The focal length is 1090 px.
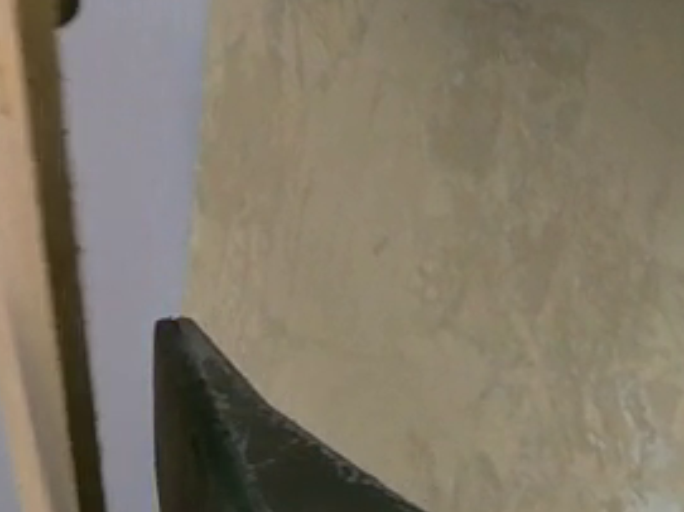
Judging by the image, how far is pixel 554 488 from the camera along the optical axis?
438mm

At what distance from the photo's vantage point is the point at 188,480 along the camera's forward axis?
111 millimetres

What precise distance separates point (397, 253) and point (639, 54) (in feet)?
0.494

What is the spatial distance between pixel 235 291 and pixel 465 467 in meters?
0.197

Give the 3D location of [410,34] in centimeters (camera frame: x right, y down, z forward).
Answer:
(2.8, -10.0, 49.7)

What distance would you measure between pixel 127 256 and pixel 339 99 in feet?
0.676

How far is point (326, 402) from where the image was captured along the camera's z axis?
0.557m

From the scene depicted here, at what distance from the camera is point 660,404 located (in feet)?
1.312

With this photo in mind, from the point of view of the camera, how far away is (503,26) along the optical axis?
451 millimetres

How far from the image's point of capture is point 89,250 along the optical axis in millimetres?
666

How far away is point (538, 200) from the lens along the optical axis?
440mm

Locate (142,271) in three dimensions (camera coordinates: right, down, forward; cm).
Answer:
(-12.8, 1.0, 68.8)

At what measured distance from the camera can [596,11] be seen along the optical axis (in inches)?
16.31

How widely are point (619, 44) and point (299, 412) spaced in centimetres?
26.0

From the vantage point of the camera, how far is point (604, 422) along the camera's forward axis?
1.373ft

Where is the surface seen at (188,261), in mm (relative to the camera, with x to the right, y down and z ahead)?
(-97, 3, 674)
